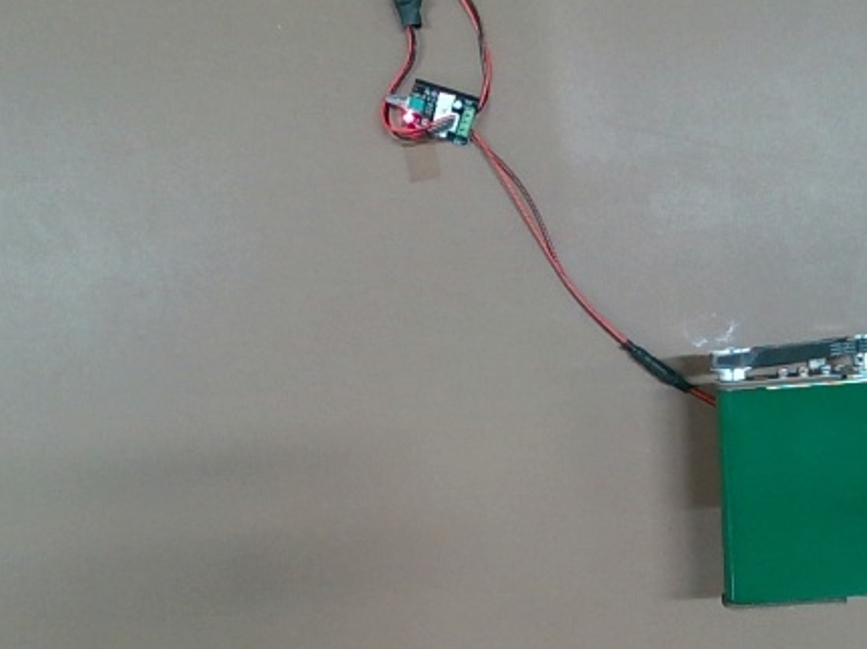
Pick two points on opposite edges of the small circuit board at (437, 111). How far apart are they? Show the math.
Real size ≈ 5.1 cm
Edge pixels: (405, 101), (473, 122)
Apparent size = √((473 − 405)² + (122 − 101)²) = 71 px
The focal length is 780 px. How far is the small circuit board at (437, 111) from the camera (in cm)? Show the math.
Depth = focal length × real size ÷ apparent size = 780 × 5.1 ÷ 71 = 56.0 cm
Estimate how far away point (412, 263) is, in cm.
58.2
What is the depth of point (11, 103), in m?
0.577
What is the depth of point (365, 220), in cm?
58.0
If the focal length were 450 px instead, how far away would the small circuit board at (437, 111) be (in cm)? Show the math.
Depth = focal length × real size ÷ apparent size = 450 × 5.1 ÷ 71 = 32.3 cm
